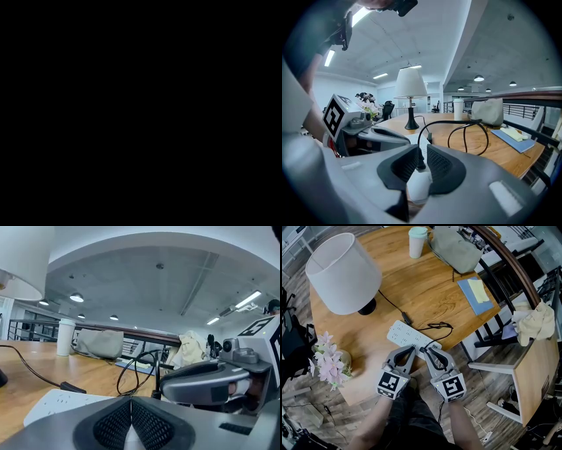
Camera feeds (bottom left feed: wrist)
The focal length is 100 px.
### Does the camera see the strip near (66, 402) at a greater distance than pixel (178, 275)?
Nope.

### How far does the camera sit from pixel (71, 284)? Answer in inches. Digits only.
140.6

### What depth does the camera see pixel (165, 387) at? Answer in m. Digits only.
0.104

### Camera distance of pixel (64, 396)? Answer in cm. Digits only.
11.2

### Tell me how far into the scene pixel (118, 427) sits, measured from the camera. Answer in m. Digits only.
0.067

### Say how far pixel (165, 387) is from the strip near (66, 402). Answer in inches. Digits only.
5.5

